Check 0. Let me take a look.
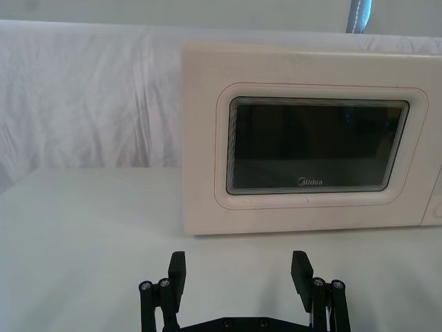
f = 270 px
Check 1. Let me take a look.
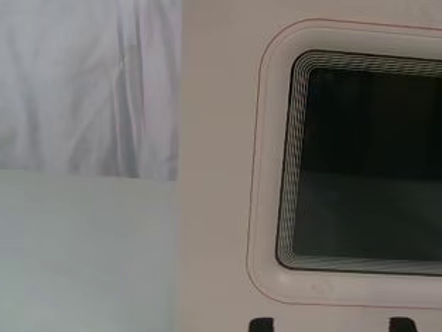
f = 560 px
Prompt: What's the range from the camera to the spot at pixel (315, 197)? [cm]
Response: Along the camera's viewing axis, the spot at pixel (315, 197) is 30.2cm out.

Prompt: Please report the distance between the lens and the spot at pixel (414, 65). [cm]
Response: The spot at pixel (414, 65) has a depth from the camera of 26.6cm.

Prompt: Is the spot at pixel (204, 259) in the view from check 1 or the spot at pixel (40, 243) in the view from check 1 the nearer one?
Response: For the spot at pixel (204, 259) in the view from check 1 versus the spot at pixel (40, 243) in the view from check 1, closer to the camera is the spot at pixel (204, 259) in the view from check 1.

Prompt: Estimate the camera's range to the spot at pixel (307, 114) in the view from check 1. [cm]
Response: From where the picture was taken, the spot at pixel (307, 114) in the view from check 1 is about 28.2cm away.

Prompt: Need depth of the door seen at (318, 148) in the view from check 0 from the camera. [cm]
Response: The camera sees the door seen at (318, 148) in the view from check 0 at a depth of 35.0cm.

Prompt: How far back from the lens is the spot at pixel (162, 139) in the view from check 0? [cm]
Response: The camera is separated from the spot at pixel (162, 139) in the view from check 0 by 69.1cm.

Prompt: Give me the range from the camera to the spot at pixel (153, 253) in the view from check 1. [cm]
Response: Measured from the camera, the spot at pixel (153, 253) in the view from check 1 is 48.8cm away.

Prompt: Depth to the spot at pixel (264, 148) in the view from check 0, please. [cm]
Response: The distance between the lens and the spot at pixel (264, 148) in the view from check 0 is 34.0cm.

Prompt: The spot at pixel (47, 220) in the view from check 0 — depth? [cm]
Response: Looking through the camera, the spot at pixel (47, 220) in the view from check 0 is about 43.6cm away.

